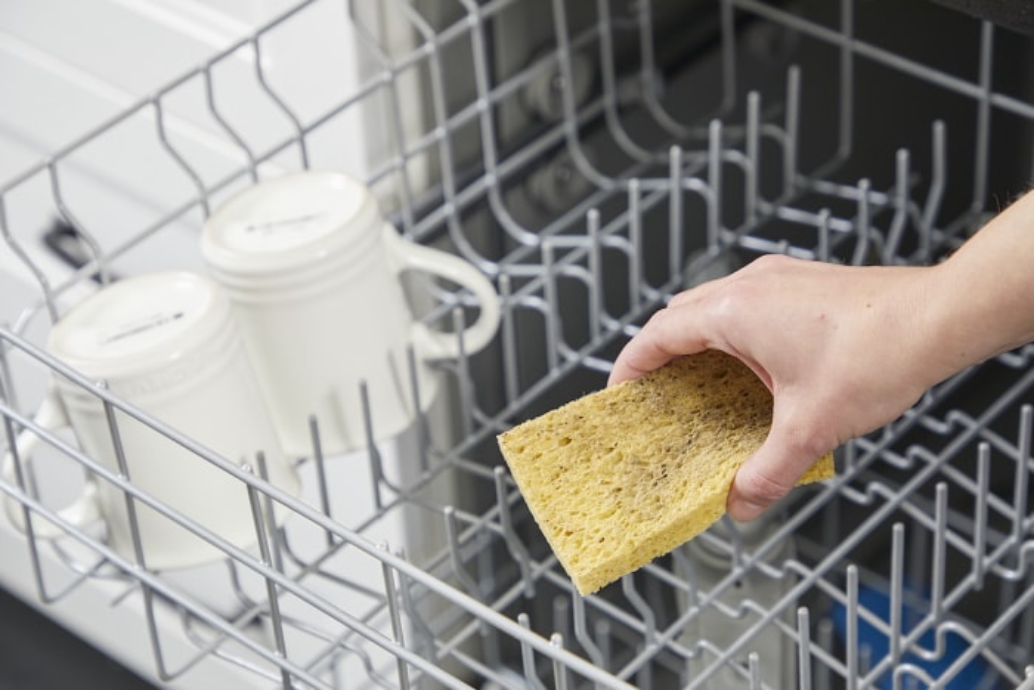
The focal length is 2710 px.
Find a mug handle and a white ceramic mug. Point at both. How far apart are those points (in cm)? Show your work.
Mug handle: pixel (458, 277), depth ~ 101.7 cm
White ceramic mug: pixel (333, 305), depth ~ 99.5 cm
Gap in the image plane ~ 4.7 cm
Depth gap = 101.7 - 99.5 = 2.2 cm
Straight-line distance = sqrt(gap in the image plane**2 + depth gap**2) = sqrt(4.7**2 + 2.2**2) = 5.2 cm
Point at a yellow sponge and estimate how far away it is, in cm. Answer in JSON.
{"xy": [641, 463], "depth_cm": 88.5}
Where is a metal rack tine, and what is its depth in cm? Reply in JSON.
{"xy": [897, 590], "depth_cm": 91.7}
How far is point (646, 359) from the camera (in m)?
0.907
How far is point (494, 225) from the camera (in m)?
1.175
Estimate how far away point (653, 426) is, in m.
0.895
